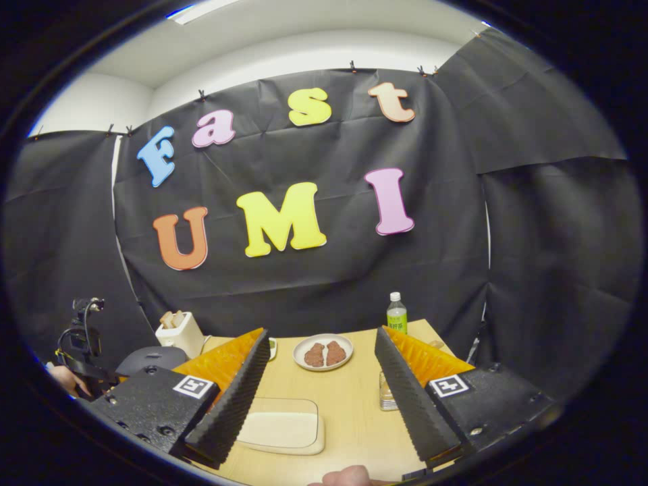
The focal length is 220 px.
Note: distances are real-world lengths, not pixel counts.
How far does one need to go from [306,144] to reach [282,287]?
723mm

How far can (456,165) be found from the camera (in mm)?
810

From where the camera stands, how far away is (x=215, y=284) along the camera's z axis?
0.877m

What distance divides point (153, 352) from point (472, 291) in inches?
49.07

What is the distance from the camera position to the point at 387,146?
0.859 metres

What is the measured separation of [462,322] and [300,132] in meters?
1.281

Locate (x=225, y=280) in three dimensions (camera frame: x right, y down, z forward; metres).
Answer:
(-0.437, 0.188, 0.882)

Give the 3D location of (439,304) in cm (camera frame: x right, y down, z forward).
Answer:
(52.9, 31.4, 85.6)

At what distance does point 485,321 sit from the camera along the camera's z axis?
2.609 ft

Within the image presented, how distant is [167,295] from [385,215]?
1.105 metres

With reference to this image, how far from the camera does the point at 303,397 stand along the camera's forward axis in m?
0.432

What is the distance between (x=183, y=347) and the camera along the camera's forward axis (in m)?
0.559

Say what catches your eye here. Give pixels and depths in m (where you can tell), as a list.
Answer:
- green bottle (396, 314): 0.586 m
- plate (324, 353): 0.630 m
- rice container (286, 425)

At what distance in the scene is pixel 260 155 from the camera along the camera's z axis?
874 mm

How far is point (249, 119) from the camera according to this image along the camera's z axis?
853 millimetres
